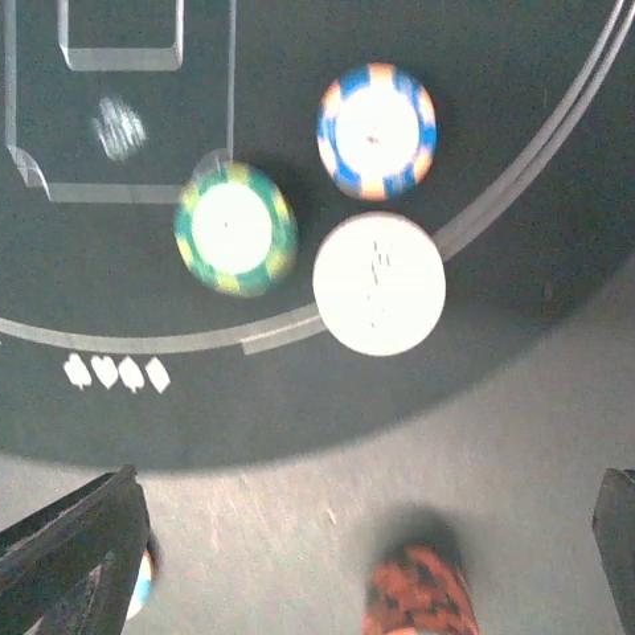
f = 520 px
Which side of the white button at pixel (377, 283), left or right in the camera view, faces away from the green chip at pixel (234, 226)?
right
Does nudging the blue chip at pixel (376, 128) on its left side, as the camera sees it, move it closer or farther, relative to the green chip at pixel (234, 226)?
farther
